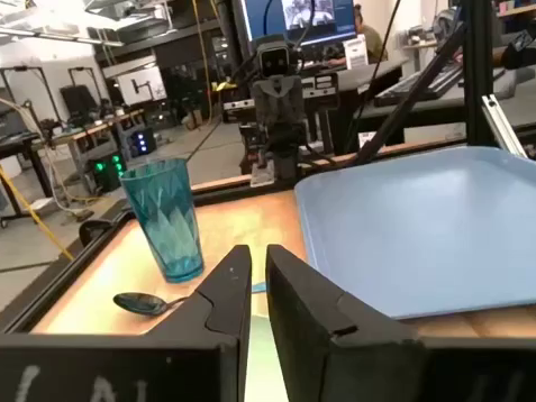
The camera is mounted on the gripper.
To centre the cup in the photo, should the cup be slid right or left, as seen from the camera? Answer: right
If someone blew on the cup from the side facing away from the middle of the photo, which way would it drift in the image, right or left? Answer: right
